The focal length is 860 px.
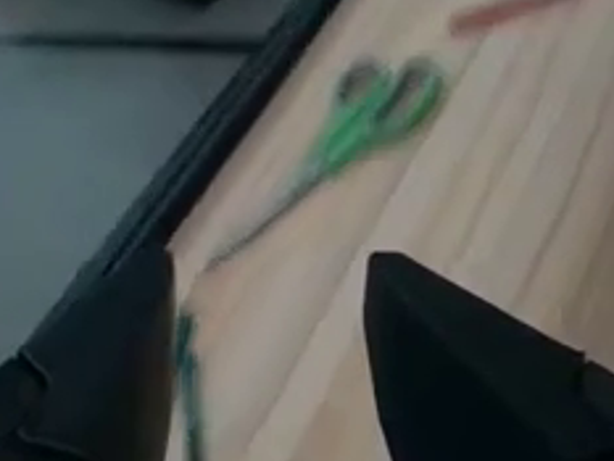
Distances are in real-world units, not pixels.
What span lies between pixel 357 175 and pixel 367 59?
0.107 meters

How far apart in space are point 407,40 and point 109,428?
21.98 inches

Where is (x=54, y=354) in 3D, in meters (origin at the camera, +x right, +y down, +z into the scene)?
(-0.023, 0.011, 0.075)

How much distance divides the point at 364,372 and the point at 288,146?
19.1 cm

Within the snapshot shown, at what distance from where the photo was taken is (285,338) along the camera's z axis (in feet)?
1.508

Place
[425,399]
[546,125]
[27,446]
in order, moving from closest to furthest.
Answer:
[27,446]
[425,399]
[546,125]

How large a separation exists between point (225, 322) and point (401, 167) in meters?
0.139

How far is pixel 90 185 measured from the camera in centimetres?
212.8

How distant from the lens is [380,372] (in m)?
0.103

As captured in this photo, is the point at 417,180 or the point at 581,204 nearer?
the point at 581,204

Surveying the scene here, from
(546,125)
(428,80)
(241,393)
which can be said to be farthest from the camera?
(428,80)

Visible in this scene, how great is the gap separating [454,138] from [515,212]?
0.072m

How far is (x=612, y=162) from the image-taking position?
1.512ft

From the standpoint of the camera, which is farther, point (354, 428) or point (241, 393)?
point (241, 393)

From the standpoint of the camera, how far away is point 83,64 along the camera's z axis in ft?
8.424

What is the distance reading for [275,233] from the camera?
20.29 inches

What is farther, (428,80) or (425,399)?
(428,80)

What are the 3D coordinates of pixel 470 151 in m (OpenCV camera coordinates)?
(0.092, -0.047, 0.504)

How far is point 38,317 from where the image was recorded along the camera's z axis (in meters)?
1.864

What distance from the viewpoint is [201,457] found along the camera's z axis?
1.405 ft

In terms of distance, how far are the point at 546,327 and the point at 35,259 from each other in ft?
5.810

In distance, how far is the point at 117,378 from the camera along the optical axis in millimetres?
71

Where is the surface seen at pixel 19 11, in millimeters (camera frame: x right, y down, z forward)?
(-1065, -809, 3011)
